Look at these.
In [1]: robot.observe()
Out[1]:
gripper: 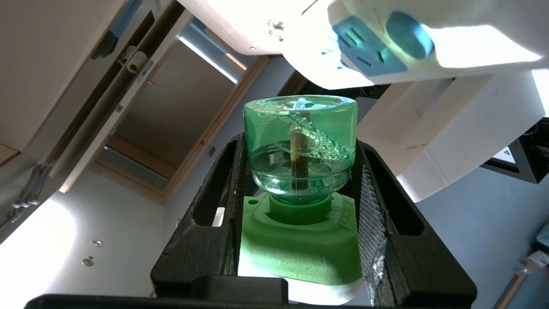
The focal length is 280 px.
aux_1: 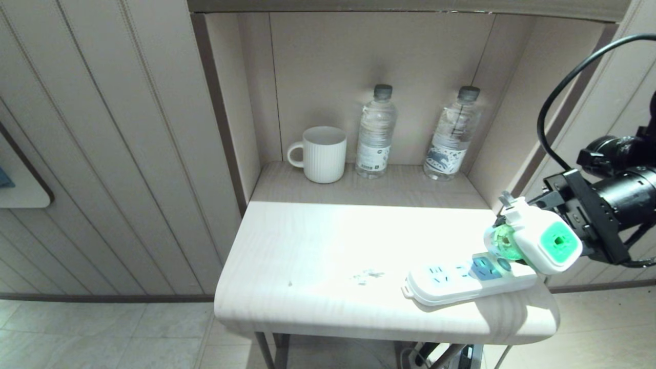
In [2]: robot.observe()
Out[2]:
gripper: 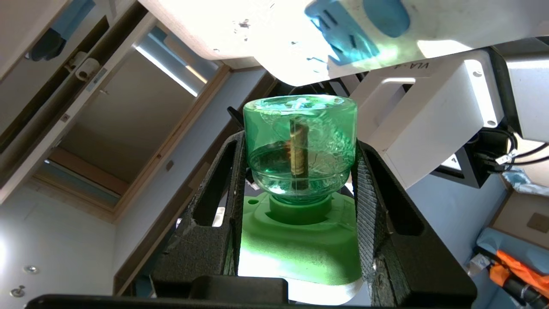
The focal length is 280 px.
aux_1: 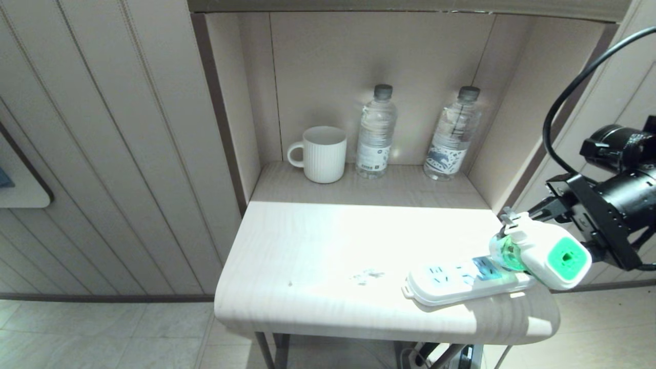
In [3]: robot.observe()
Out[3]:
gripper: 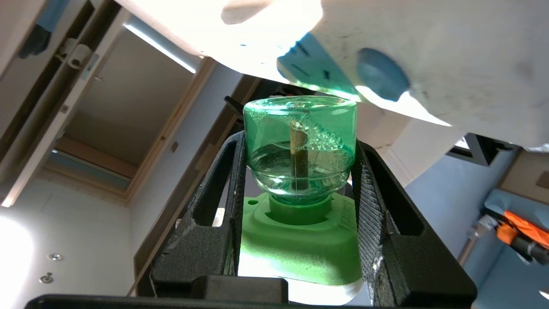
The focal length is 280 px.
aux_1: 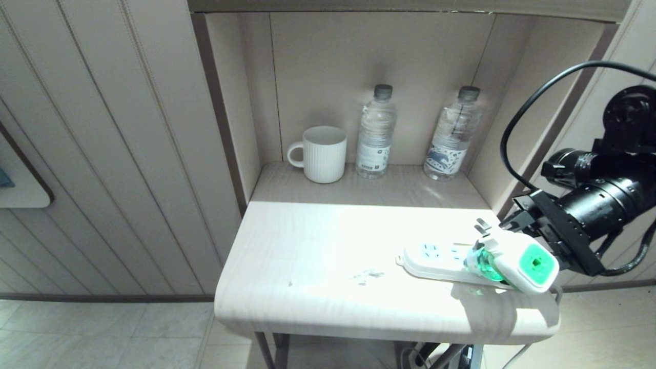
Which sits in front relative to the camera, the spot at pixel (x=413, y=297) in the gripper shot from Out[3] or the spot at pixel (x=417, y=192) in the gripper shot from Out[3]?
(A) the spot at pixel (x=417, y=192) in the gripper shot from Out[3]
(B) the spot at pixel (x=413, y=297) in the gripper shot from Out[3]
B
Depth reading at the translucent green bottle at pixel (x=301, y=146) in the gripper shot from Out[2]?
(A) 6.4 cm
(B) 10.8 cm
B
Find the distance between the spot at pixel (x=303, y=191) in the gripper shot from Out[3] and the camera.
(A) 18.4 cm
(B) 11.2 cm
B
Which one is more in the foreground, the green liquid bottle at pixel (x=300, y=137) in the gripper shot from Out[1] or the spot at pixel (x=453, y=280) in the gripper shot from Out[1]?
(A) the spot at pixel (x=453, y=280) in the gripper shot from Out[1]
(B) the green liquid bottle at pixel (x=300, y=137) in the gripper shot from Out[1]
A
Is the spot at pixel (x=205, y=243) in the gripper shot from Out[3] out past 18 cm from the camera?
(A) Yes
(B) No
B
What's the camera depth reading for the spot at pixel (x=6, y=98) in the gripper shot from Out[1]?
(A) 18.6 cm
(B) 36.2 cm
B
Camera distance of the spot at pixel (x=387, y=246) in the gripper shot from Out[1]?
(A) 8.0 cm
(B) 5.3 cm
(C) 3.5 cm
A
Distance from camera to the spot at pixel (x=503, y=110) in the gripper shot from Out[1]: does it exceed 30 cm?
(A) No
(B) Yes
B
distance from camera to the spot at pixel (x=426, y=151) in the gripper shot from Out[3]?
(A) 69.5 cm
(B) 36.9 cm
B
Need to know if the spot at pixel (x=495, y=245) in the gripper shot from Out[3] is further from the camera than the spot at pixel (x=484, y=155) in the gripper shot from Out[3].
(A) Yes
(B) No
A
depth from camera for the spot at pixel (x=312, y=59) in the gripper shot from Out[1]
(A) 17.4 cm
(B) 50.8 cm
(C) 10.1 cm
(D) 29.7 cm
A
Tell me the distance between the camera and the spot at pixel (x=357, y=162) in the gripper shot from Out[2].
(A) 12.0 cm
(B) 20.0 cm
A
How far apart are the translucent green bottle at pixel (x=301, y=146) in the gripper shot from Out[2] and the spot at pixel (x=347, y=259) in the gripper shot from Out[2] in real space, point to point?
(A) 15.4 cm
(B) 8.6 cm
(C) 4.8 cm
C
